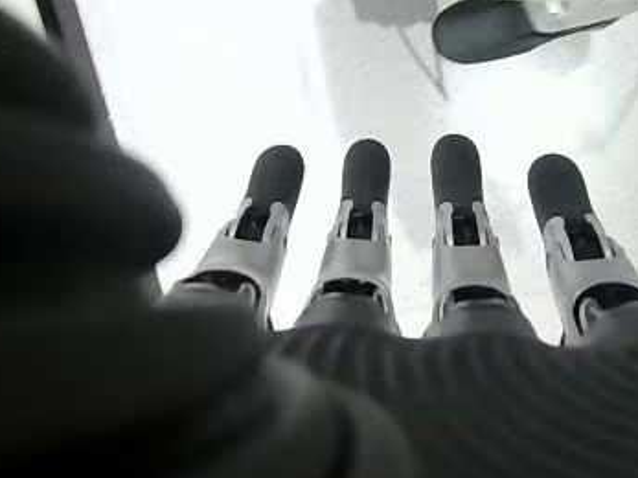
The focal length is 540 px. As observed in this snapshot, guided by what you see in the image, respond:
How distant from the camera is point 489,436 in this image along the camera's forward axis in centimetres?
5.7

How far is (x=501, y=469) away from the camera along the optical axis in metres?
0.054

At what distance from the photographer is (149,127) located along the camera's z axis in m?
0.535

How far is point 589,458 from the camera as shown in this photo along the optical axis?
55 millimetres

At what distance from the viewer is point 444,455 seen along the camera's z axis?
0.056m

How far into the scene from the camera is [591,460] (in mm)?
55

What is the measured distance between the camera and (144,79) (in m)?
0.523
